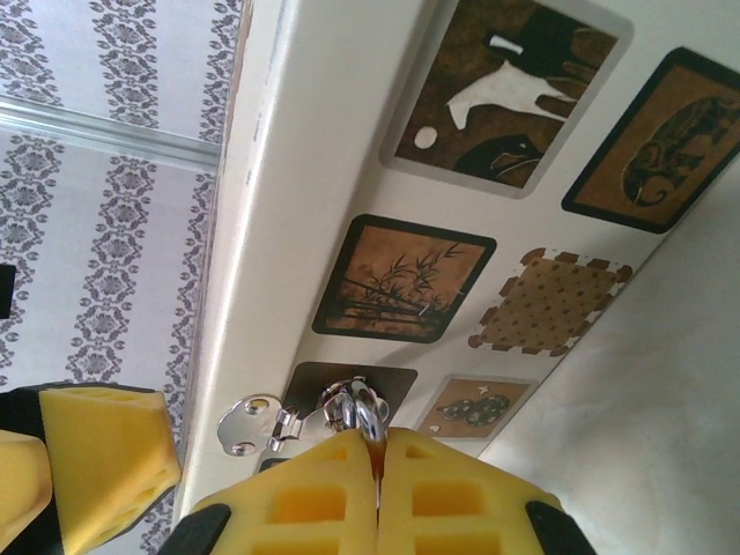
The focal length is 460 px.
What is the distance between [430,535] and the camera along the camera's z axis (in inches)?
2.28

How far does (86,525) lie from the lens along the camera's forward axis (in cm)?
14.7

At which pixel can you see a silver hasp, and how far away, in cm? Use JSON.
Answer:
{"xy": [253, 423], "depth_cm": 9.4}

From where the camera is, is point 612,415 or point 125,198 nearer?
point 612,415

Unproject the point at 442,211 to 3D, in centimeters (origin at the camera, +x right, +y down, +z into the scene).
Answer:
(1.2, -1.2, 7.6)

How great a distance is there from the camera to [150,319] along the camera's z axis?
705mm

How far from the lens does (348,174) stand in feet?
0.211

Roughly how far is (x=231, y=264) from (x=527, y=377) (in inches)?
3.21

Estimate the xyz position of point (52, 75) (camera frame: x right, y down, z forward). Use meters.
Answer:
(-0.446, -0.290, 0.632)

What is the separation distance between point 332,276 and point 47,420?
0.142 m

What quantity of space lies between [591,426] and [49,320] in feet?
2.469

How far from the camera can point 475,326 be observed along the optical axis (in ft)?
0.323

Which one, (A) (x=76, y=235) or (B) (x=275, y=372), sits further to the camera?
(A) (x=76, y=235)

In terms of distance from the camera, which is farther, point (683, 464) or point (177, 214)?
point (177, 214)

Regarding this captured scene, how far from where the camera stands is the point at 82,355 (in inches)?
25.89

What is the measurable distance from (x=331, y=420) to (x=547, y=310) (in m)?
0.053

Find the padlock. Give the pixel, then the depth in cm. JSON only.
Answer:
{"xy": [357, 407], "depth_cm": 9.3}

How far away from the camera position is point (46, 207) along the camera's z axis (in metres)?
0.687

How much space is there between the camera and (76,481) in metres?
0.150
